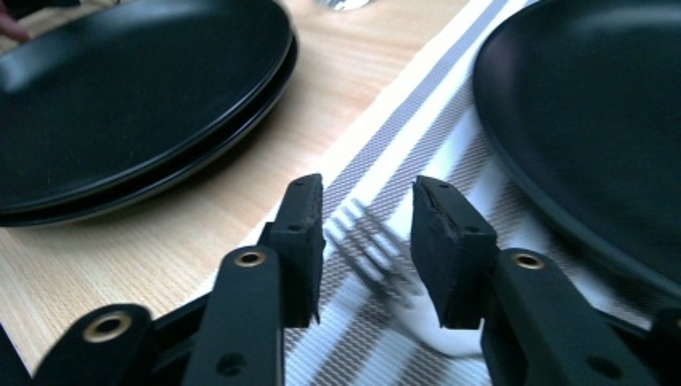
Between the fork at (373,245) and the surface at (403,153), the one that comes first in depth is the fork at (373,245).
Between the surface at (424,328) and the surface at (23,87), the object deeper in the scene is the surface at (23,87).
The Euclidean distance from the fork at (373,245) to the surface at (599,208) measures 3.3 inches.
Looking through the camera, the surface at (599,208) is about 4.9 inches away.
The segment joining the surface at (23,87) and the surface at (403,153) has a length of 9.9 inches.
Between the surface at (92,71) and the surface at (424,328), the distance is 10.6 inches.
